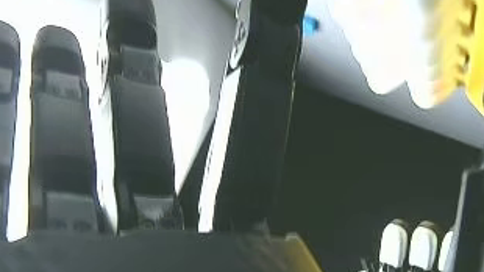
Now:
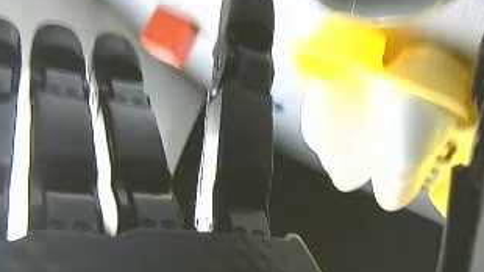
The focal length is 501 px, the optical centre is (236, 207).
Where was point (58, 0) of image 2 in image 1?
out of view
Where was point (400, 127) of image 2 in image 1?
out of view
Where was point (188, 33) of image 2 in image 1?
out of view
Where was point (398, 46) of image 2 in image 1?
out of view
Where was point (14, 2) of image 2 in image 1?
out of view
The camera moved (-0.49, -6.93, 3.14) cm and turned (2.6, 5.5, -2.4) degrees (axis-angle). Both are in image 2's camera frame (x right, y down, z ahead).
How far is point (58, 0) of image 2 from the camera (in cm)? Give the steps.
Same point in image 1: out of view, so can't triangulate
Depth by eye ≈ 40.0 cm
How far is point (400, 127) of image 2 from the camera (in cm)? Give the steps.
Same point in image 1: out of view, so can't triangulate
Depth by eye ≈ 23.7 cm
